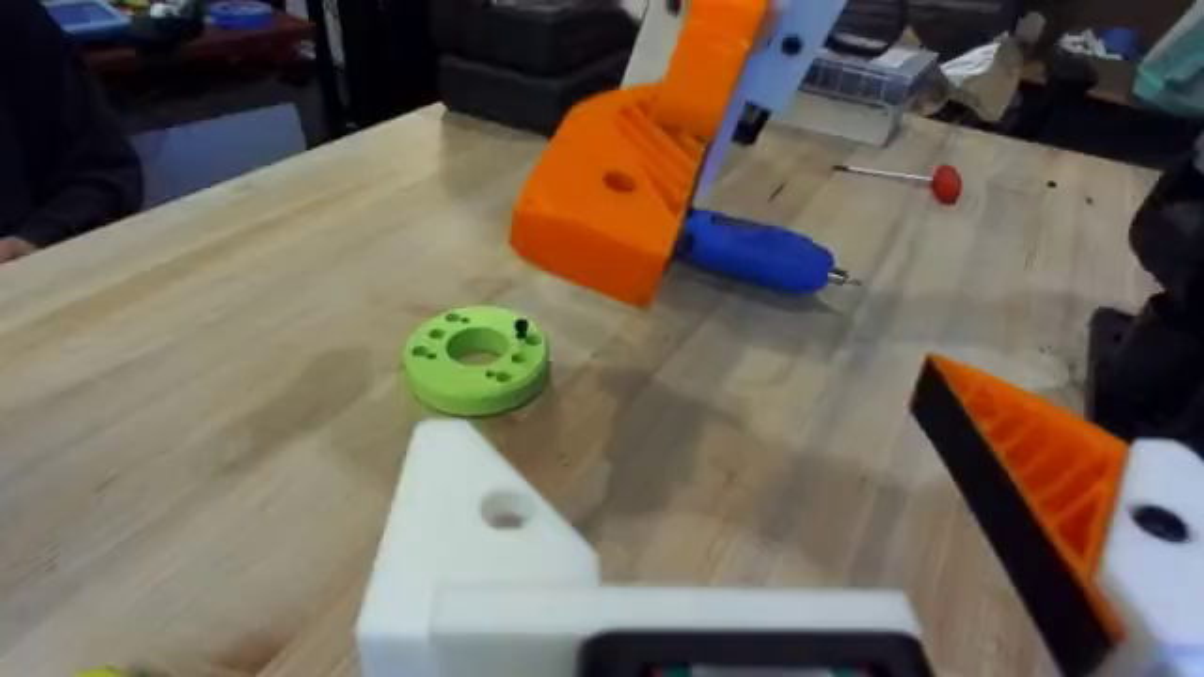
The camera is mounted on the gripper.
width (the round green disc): 8.6 centimeters
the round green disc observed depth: 44.3 centimeters
